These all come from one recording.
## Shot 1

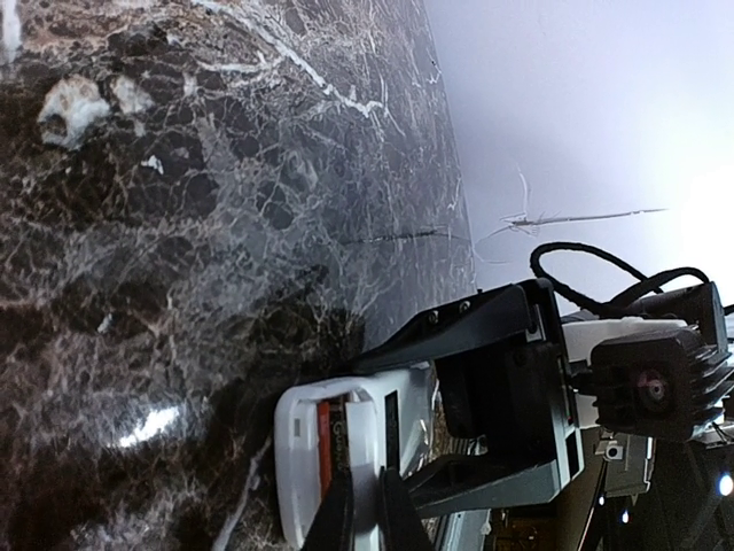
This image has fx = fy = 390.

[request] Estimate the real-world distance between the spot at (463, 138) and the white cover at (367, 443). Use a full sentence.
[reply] Measured point to point, the spot at (463, 138) and the white cover at (367, 443) are 66.4 centimetres apart.
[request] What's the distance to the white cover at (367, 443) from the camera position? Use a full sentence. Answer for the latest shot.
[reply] The depth of the white cover at (367, 443) is 9.3 centimetres.
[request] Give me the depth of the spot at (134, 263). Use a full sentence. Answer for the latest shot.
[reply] Looking through the camera, the spot at (134, 263) is about 7.0 centimetres away.
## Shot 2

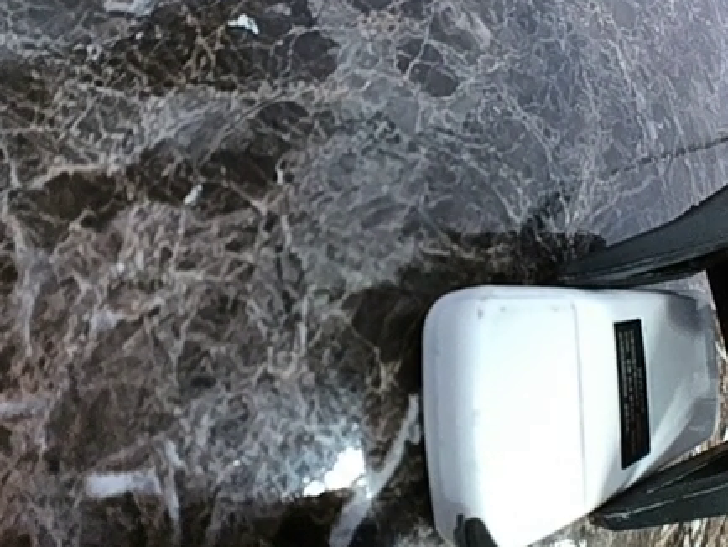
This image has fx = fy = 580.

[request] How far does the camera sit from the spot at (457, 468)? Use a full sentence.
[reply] The spot at (457, 468) is at a depth of 9.8 centimetres.
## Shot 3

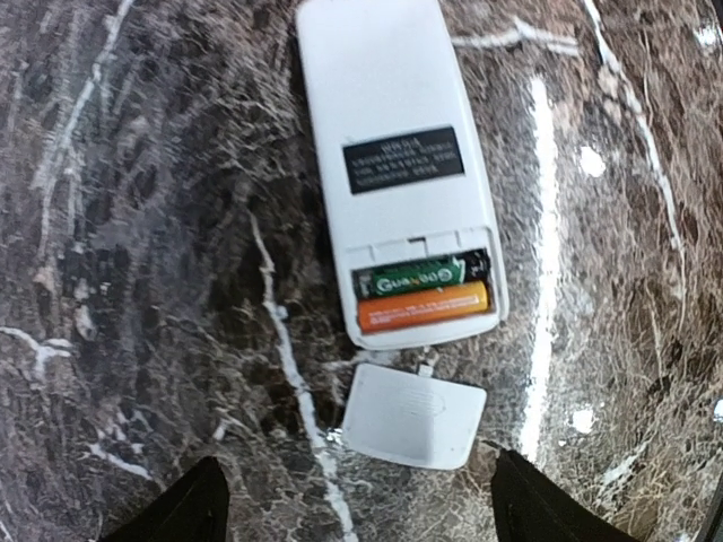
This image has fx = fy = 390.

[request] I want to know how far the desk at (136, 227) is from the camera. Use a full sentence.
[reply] The estimated depth of the desk at (136, 227) from the camera is 14.7 centimetres.
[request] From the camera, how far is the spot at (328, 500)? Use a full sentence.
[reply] The depth of the spot at (328, 500) is 14.2 centimetres.
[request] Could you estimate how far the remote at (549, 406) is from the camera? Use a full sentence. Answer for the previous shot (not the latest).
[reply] The remote at (549, 406) has a depth from the camera of 11.0 centimetres.
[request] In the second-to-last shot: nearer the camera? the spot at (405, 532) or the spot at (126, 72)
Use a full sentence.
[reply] Of the spot at (405, 532) and the spot at (126, 72), the shallower in depth is the spot at (126, 72).
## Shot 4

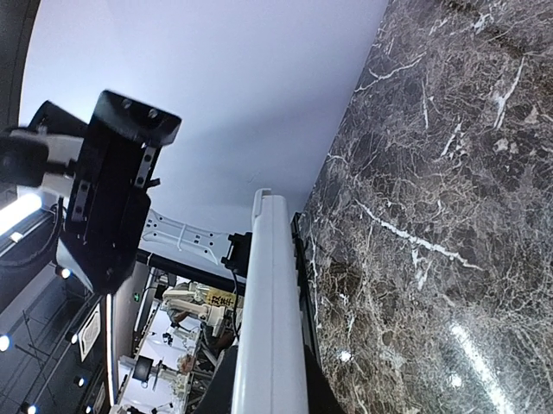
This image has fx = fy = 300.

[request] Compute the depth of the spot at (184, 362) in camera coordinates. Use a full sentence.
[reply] The depth of the spot at (184, 362) is 310.4 centimetres.
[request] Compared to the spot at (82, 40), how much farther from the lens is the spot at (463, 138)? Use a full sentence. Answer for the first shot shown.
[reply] The difference in camera distance, the spot at (463, 138) minus the spot at (82, 40), is 60.5 centimetres.
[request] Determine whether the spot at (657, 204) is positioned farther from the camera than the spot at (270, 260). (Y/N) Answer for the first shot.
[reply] Y
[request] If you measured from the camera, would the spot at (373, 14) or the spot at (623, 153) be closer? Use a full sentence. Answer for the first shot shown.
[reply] The nearer to the camera, of the spot at (373, 14) and the spot at (623, 153), is the spot at (373, 14).
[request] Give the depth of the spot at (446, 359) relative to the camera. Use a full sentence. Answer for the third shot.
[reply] The spot at (446, 359) has a depth from the camera of 13.6 centimetres.
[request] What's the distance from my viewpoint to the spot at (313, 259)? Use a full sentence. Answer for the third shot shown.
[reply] The distance from the camera to the spot at (313, 259) is 14.0 centimetres.
